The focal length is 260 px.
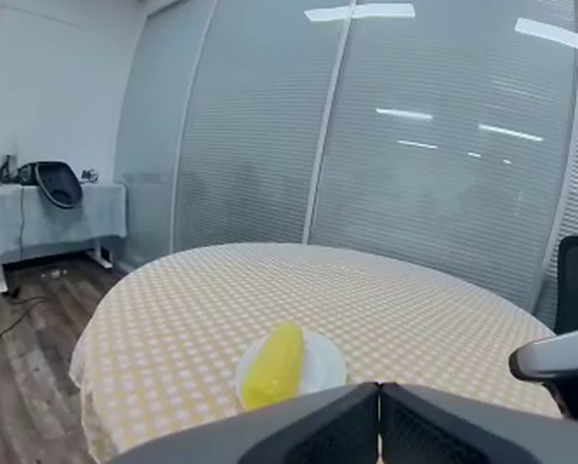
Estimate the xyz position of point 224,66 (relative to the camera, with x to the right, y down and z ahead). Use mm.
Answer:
(-447, -1031, 1594)

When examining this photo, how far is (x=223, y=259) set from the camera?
2.411 feet

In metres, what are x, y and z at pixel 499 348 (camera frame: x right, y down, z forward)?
(0.367, 0.211, 0.341)

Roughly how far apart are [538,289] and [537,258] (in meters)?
0.136

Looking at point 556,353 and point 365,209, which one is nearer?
point 556,353

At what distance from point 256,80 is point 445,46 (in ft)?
3.318

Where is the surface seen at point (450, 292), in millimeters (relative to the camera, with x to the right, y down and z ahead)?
(452, 172, 633)

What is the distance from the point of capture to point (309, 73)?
4.182 ft

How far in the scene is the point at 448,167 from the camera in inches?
36.99

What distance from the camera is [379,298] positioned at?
1.845 ft

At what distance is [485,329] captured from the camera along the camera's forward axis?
0.414 m

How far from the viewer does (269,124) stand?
1417mm

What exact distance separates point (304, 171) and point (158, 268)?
2.915 feet

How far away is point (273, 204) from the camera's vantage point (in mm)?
1430

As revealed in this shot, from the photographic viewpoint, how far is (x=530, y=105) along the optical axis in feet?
2.373

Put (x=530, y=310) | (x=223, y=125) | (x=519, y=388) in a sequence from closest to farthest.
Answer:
(x=519, y=388)
(x=530, y=310)
(x=223, y=125)

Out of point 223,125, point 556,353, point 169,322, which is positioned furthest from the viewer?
point 223,125

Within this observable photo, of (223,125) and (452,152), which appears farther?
(223,125)

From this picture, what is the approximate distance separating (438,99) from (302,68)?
28.16 inches

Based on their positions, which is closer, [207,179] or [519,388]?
[519,388]

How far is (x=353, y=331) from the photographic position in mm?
407

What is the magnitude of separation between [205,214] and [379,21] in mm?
1450

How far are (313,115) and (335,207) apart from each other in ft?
1.566
